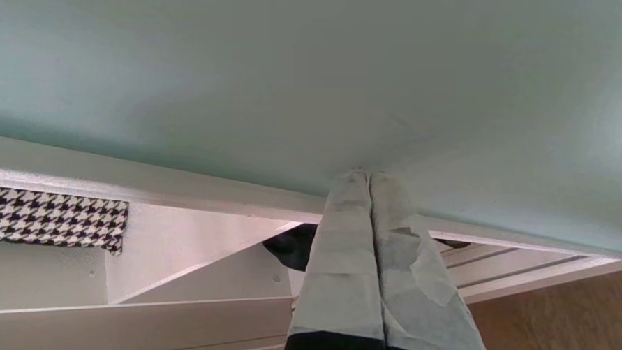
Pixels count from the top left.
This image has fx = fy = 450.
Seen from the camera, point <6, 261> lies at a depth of 666 mm.
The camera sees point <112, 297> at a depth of 729 mm.
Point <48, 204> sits 649 mm from the camera.
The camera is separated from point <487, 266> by 782 mm.
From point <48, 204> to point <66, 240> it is 62 mm.
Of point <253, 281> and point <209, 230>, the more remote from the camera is point <253, 281>.
